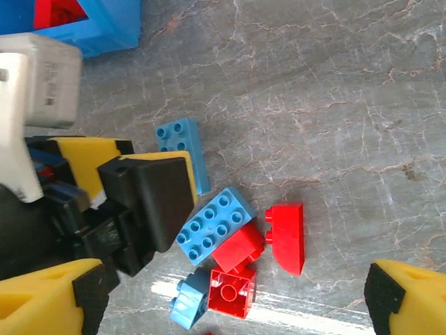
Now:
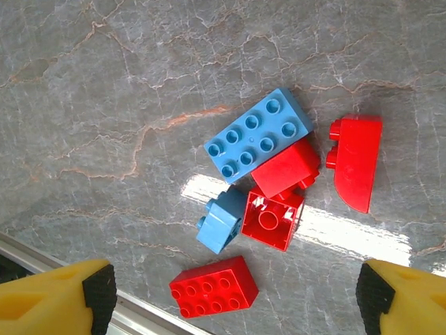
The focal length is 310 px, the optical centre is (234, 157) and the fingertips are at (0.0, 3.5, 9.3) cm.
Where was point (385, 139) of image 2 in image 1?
[307, 218]
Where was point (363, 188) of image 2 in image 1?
[295, 256]
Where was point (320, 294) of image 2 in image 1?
out of view
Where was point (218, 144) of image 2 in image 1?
[184, 233]
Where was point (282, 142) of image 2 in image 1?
[233, 227]
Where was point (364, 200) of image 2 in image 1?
[296, 265]
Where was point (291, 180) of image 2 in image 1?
[242, 256]
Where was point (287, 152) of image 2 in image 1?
[237, 234]
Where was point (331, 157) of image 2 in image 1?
[269, 235]
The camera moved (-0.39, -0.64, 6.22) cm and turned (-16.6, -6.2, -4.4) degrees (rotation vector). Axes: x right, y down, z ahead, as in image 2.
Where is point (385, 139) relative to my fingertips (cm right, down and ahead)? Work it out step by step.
Match in image 1: (307, 218)
Lens distortion: small
Corrected for the turn = (307, 218) rotated by (16.6, 6.2, 4.4) degrees = (340, 135)
Shift in x = 340 - 385 = -45 px
Pixels from centre = 340 - 234 = 106 px
Depth = (focal length × move right - pixels from centre × move ahead) / shift = (310 × (-0.39) - 106 × 6.22) / (-45) = (-120.9 - 659.32) / (-45) = -780.22 / (-45) = 17.3 cm
Right of the camera = (x - centre x) × depth / focal length = (385 - 234) × 17.3 / 310 = 8.4 cm
Down from the camera = (y - centre y) × depth / focal length = (139 - 157) × 17.3 / 310 = -1.0 cm
From the fingertips = (right, down, depth) - fingertips = (8.4, -1.0, 17.3) - (0.0, 3.5, 9.3) = (8.4, -4.5, 8.0) cm
If I closed now, would that point be between the fingertips? no
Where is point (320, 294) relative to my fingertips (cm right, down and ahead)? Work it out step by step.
Match in image 1: out of view, so can't triangulate
Depth by eye ≈ 21.3 cm
Right of the camera = (x - centre x) × depth / focal length = (320 - 234) × 21.3 / 310 = 5.9 cm
Down from the camera = (y - centre y) × depth / focal length = (294 - 157) × 21.3 / 310 = 9.4 cm
From the fingertips = (right, down, depth) - fingertips = (5.9, 9.4, 21.3) - (0.0, 3.5, 9.3) = (5.9, 5.9, 12.0) cm
If I closed now, would that point be between the fingertips? no
